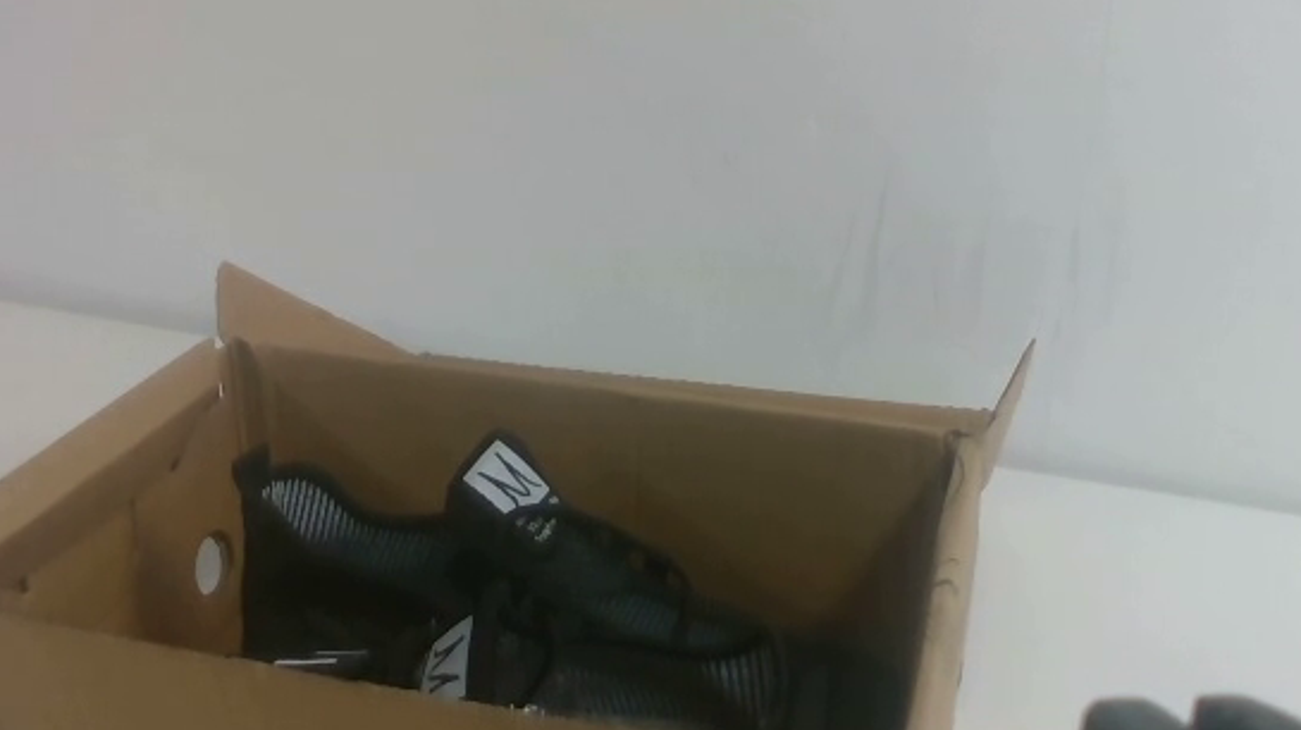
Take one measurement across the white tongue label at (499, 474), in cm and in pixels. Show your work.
True size ≈ 2.6 cm
Edges: (480, 458), (534, 505)
Size in the image = √((534 - 480)² + (505 - 458)²) = 72 px
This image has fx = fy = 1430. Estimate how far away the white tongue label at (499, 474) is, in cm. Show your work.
Distance from the camera = focal length × true size / size in the image = 1430 × 2.6 / 72 = 51.6 cm
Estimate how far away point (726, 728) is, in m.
0.521
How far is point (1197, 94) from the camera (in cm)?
68.8
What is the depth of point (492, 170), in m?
0.840
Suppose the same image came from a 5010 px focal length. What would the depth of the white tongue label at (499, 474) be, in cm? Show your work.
Distance from the camera = focal length × true size / size in the image = 5010 × 2.6 / 72 = 180.9 cm
